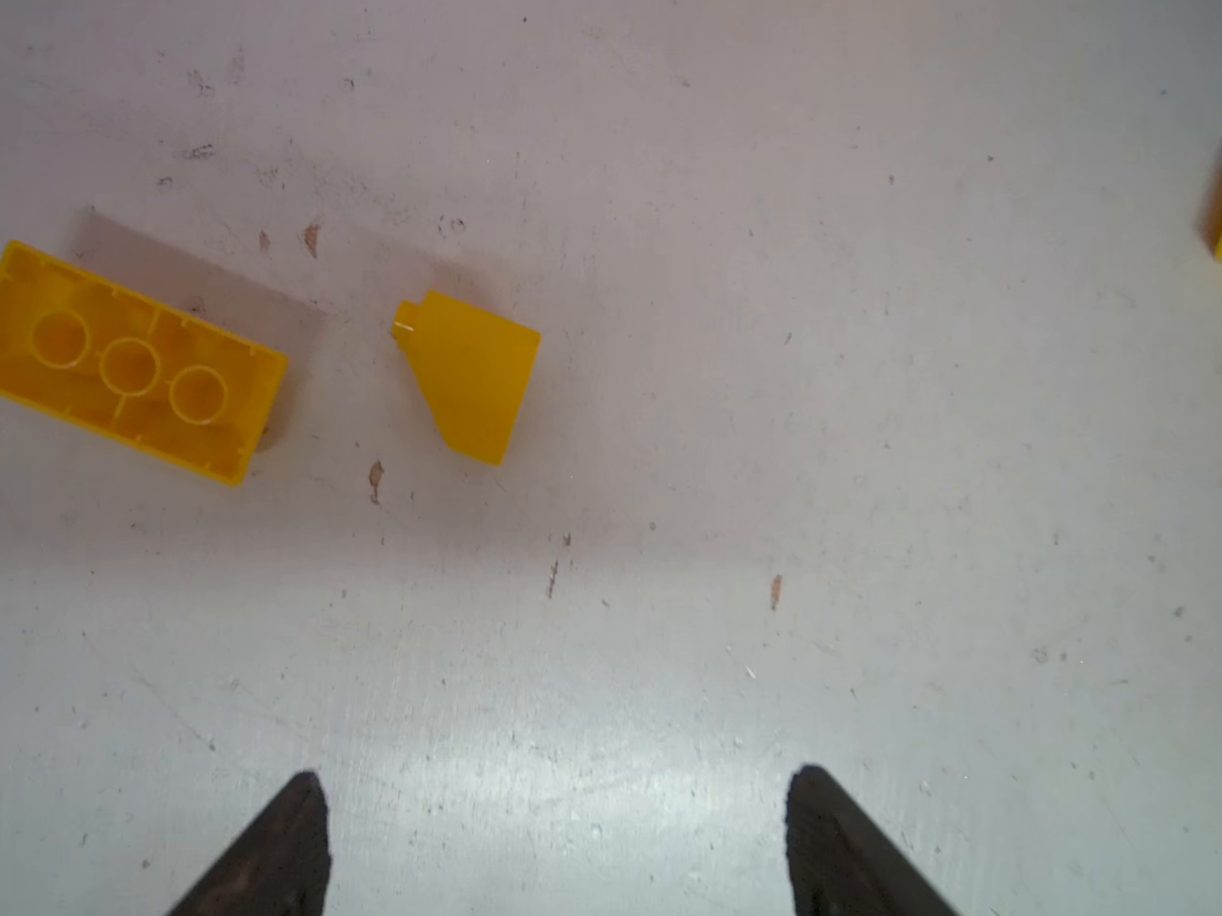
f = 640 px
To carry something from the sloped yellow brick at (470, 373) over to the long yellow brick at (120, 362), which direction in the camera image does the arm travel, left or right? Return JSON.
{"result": "left"}
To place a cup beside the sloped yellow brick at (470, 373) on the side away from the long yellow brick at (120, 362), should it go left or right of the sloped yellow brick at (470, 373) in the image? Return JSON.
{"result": "right"}
